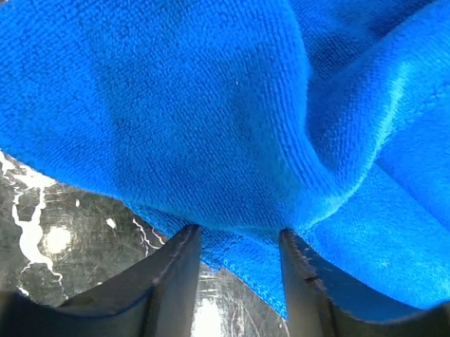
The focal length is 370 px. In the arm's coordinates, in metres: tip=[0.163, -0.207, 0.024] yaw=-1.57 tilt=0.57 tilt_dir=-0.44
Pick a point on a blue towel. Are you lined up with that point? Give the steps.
Blue towel: at (353, 103)
Going straight down, the gripper lands at: (239, 238)
Gap right in the picture ≈ 0.035 m
Gap up in the picture ≈ 0.055 m
Picture right, in the arm's axes = (cos(yaw), sin(yaw)) = (cos(-1.57), sin(-1.57)) = (0.001, -1.000)
Picture up, in the arm's axes = (-sin(yaw), cos(yaw)) = (1.000, 0.001)
Move = gap right × picture right + gap up × picture up = 0.035 × (0.001, -1.000) + 0.055 × (1.000, 0.001) = (0.055, -0.035) m
Goal = tip + move = (0.163, -0.207) + (0.055, -0.035) = (0.218, -0.242) m
Length of the move = √(0.055² + (-0.035)²) = 0.065 m
Lined up (within 0.02 m)? 0.065 ≥ 0.02, so no
